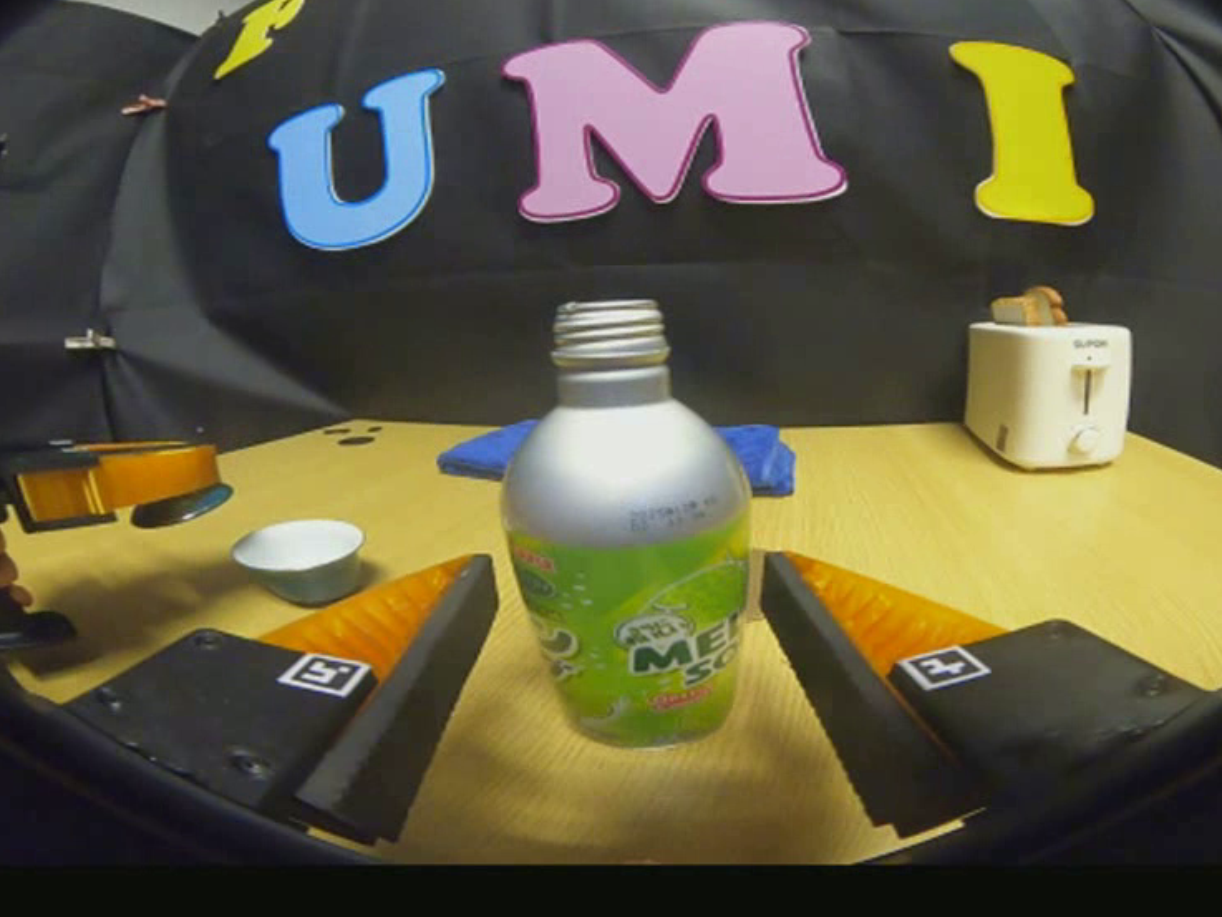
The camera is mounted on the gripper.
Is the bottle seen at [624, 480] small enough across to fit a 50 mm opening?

no

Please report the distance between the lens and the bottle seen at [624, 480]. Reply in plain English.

The camera is separated from the bottle seen at [624, 480] by 11.6 cm.

